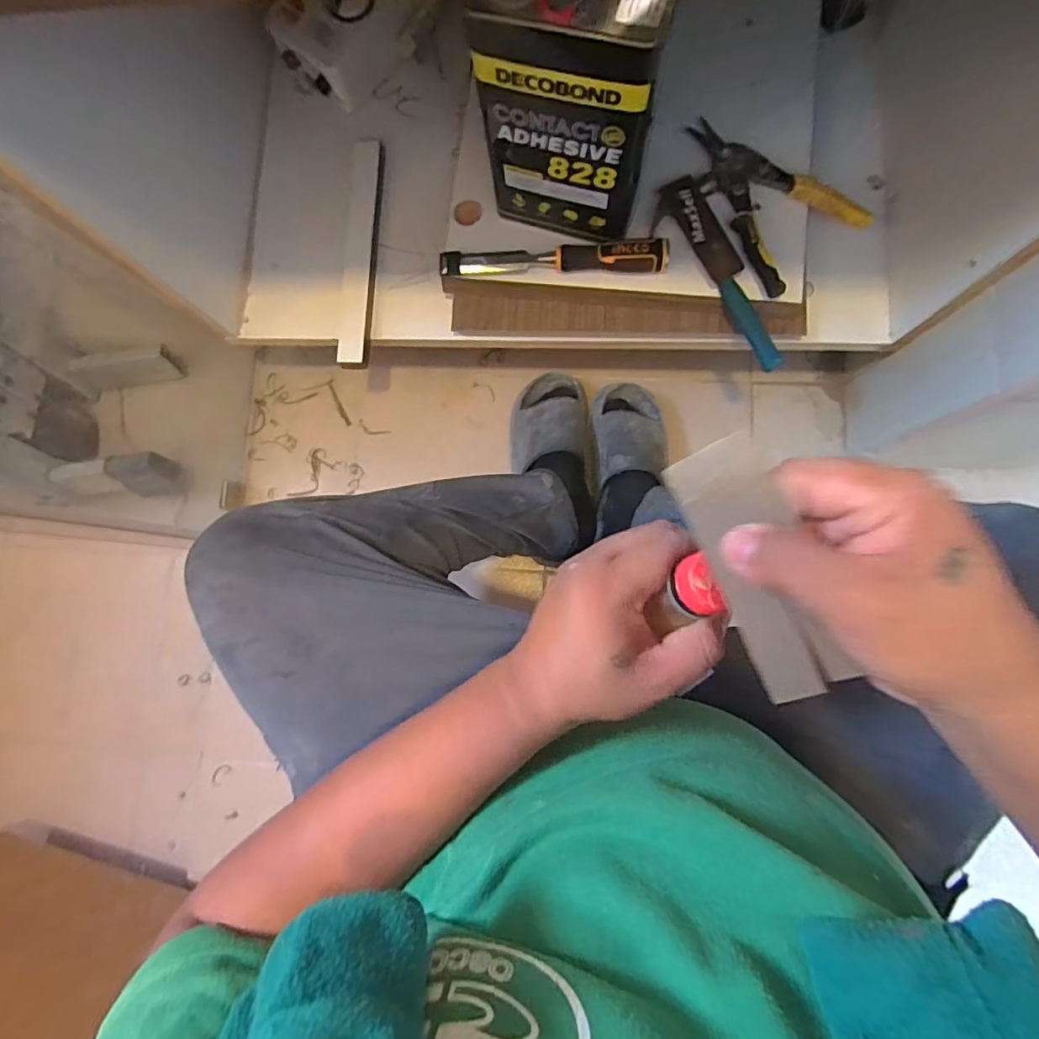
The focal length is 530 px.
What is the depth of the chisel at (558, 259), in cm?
64.7
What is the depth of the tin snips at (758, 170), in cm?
65.0
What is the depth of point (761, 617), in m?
0.227
